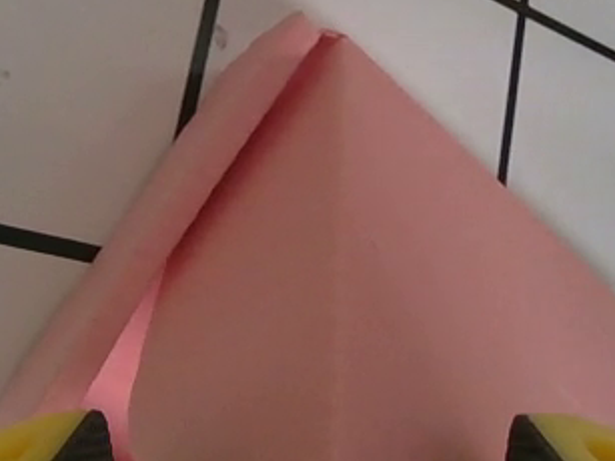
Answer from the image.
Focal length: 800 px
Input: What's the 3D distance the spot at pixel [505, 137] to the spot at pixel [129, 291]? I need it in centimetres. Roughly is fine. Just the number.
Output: 13
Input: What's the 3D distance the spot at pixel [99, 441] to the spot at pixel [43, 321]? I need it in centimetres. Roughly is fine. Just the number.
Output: 8
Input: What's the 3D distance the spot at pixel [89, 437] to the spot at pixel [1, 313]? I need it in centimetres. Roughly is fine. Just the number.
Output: 8
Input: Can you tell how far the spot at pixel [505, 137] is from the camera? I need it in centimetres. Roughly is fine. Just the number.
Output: 23
